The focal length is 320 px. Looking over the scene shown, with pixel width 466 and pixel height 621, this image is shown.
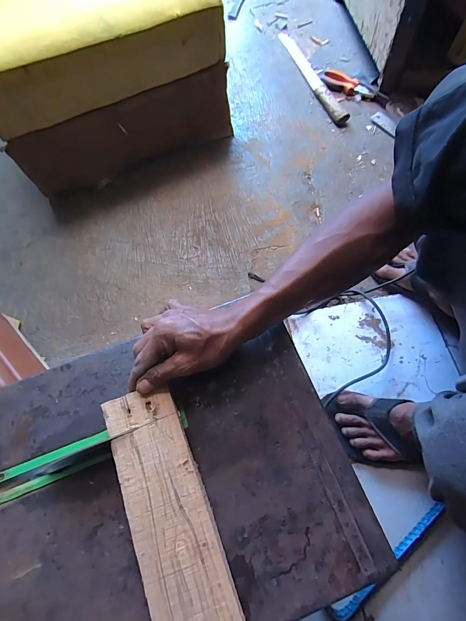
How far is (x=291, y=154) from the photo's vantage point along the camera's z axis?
2.743ft

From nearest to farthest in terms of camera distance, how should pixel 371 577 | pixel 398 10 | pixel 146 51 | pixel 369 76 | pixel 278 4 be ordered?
pixel 371 577 → pixel 146 51 → pixel 398 10 → pixel 369 76 → pixel 278 4

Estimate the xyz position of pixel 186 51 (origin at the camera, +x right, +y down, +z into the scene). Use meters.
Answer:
(-0.101, -0.558, 0.684)

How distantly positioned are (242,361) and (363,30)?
1115mm

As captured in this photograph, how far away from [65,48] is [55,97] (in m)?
0.09

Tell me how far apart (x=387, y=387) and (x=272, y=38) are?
1.16 m

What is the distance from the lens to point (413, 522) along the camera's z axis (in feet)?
1.71

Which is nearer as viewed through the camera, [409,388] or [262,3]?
[409,388]

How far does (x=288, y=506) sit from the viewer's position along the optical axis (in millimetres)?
336

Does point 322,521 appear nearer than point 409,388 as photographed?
Yes

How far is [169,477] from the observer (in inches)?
12.83

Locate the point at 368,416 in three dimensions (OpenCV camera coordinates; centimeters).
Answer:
(23.4, 18.4, 55.0)

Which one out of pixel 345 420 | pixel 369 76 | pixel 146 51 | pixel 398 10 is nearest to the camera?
pixel 345 420

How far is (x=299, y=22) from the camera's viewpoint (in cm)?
107.9

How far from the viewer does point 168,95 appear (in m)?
0.74

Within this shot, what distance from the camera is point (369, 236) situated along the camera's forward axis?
347 millimetres

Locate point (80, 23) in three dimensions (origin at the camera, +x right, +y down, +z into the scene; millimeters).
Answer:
(-266, -501, 555)

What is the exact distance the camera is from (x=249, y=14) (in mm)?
1131

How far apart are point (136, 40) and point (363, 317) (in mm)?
712

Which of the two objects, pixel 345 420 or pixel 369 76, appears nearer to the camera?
pixel 345 420

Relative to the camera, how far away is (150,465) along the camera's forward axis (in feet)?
1.08

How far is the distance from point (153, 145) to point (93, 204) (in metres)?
0.21

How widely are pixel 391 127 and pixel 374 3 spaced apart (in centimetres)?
35.0
